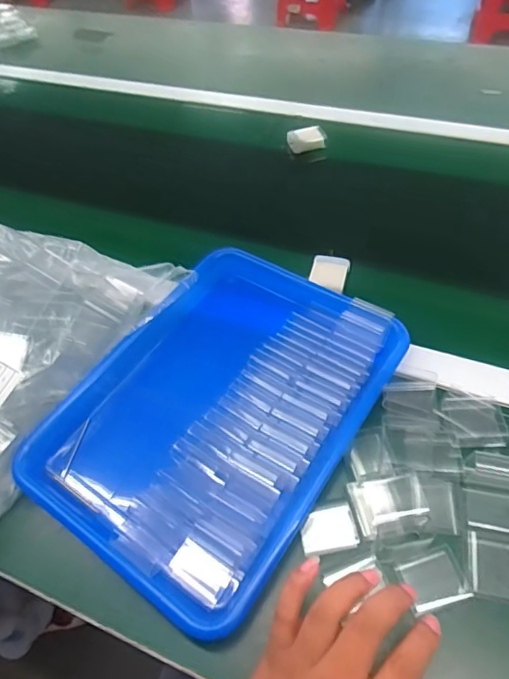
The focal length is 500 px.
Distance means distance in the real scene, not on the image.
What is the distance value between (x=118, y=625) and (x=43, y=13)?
1260 millimetres

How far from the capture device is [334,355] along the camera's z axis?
0.48 m

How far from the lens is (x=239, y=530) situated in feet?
1.34

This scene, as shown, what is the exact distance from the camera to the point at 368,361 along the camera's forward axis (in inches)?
19.01

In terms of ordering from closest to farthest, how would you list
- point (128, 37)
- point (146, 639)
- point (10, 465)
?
point (146, 639) < point (10, 465) < point (128, 37)

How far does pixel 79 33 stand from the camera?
1.04 meters

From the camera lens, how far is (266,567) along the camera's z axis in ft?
1.25

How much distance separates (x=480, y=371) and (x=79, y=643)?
3.051ft

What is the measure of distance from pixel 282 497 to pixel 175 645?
0.14 meters

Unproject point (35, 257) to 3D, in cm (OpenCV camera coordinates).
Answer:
(-22.7, -8.5, 51.2)

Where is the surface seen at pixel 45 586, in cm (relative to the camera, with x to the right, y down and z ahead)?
(-16.8, 19.9, 40.7)

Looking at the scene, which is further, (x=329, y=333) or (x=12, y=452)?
(x=329, y=333)

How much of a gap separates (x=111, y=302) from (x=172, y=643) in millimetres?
323

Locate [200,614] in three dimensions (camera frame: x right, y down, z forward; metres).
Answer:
(-0.039, 0.200, 0.369)

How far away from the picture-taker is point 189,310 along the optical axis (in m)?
0.56

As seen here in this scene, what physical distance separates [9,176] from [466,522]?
1.54 metres

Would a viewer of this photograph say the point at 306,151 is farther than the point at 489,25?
No

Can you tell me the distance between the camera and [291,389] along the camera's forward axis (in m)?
0.47

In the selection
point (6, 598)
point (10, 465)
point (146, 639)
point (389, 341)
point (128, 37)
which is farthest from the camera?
point (128, 37)

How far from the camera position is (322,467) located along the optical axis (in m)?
0.42

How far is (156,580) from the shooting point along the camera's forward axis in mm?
379

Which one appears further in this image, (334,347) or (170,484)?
(334,347)

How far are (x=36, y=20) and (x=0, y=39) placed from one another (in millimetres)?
95
